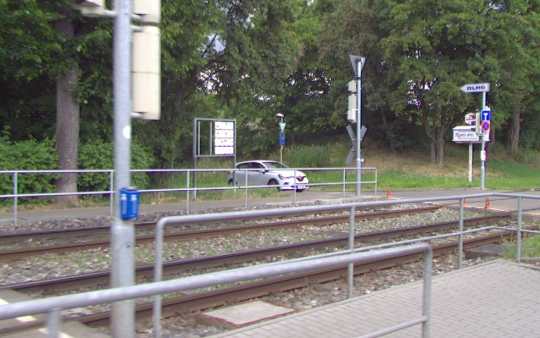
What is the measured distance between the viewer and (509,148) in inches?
1585

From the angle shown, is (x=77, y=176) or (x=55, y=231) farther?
(x=77, y=176)

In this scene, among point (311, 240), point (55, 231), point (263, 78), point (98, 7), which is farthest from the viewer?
point (263, 78)

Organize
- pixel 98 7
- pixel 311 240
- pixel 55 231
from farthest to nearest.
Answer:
pixel 55 231, pixel 311 240, pixel 98 7

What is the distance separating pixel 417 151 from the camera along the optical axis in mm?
37941

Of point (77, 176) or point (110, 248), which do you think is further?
point (77, 176)

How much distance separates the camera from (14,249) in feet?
26.4

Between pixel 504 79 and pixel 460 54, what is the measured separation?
2.87 metres

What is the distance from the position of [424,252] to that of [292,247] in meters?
1.96

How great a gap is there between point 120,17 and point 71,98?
34.0ft

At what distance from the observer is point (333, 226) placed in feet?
39.7

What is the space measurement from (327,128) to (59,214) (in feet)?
111

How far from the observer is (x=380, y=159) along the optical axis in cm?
3674

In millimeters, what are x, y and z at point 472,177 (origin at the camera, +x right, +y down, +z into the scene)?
(9534, 390, 28265)

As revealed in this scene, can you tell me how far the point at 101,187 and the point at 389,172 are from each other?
2120 centimetres

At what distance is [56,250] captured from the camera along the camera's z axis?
8.39 m

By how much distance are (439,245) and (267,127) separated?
3429cm

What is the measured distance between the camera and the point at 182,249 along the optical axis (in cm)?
881

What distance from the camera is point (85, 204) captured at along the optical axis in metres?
13.5

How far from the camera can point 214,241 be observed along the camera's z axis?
9.64 metres

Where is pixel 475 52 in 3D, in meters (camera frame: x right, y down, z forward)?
(11.12, -6.04, 32.23)

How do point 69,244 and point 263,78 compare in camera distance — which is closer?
point 69,244

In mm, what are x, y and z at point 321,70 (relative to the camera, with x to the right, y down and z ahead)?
(3598, -6652, 41382)
